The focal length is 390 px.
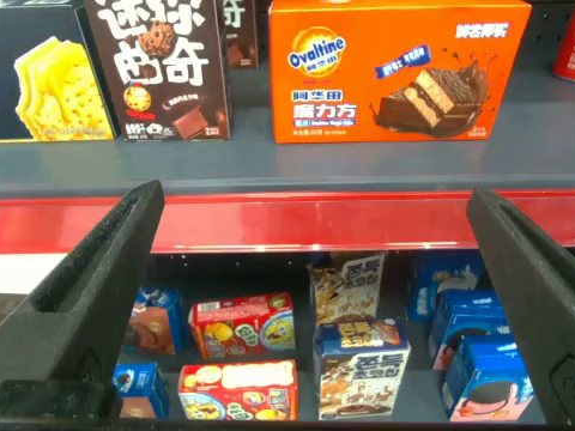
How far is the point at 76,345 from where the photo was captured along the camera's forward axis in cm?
7.4

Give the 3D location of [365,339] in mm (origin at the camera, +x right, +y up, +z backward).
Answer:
(89, -141, -446)

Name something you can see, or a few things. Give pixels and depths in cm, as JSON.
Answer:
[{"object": "orange cake box", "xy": [398, 70], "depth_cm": 26.5}]

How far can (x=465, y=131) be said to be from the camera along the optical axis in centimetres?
29.0

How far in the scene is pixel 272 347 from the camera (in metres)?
0.561

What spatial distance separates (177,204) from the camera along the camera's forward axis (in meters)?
0.245

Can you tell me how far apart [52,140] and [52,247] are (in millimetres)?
101

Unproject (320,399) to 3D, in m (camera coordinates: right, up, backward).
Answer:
(0.040, -0.222, -0.473)

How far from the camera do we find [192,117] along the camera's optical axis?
29.6 centimetres

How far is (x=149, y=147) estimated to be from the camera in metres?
0.299

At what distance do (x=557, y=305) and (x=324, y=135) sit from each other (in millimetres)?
226

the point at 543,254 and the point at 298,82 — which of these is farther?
the point at 298,82

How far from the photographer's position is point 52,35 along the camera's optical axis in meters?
0.268

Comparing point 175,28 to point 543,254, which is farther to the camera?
point 175,28

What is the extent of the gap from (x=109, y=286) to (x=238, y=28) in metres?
0.396

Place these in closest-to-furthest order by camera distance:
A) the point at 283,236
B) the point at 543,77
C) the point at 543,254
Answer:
1. the point at 543,254
2. the point at 283,236
3. the point at 543,77

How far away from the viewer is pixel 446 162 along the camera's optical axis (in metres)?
0.271

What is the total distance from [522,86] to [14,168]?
46.2 centimetres
